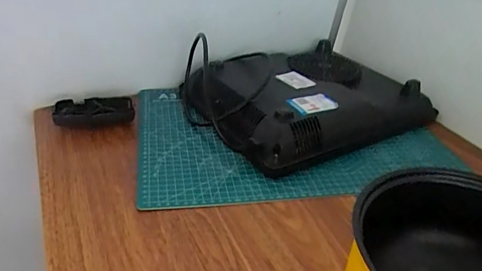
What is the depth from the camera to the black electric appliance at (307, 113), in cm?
64.3
